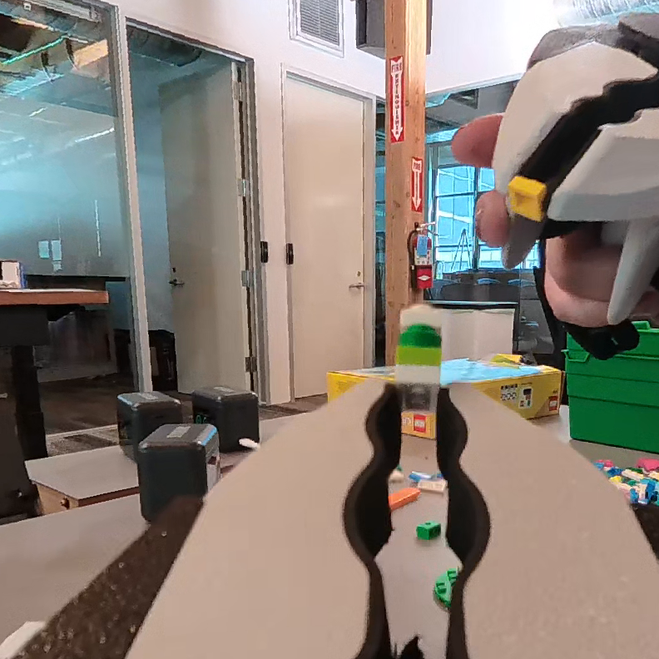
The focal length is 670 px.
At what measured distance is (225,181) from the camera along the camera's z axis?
17.232 ft

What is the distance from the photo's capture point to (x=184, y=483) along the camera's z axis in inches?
18.88

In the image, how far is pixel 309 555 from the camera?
8.3cm

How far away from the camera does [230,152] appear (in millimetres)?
5191

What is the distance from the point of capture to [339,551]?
0.272 ft

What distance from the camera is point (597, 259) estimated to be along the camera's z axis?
232 millimetres

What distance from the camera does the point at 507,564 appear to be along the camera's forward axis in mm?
79
